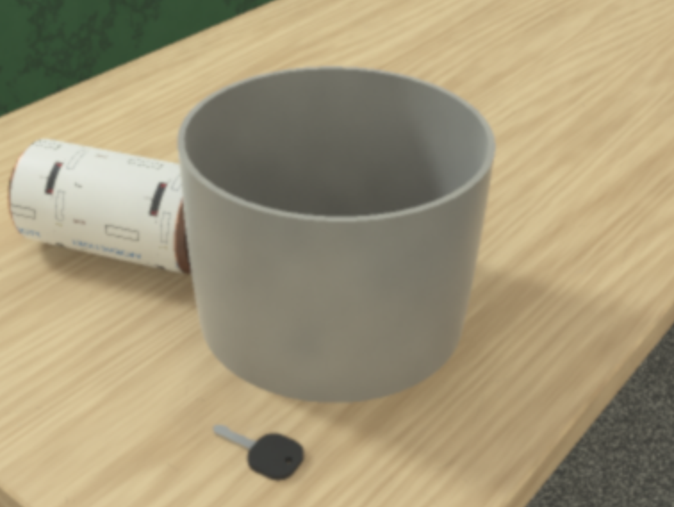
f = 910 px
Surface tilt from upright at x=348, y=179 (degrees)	2
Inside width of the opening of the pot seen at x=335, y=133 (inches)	6.2
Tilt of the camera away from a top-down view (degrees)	54
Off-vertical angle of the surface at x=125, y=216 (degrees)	27
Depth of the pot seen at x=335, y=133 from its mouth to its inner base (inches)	4.5
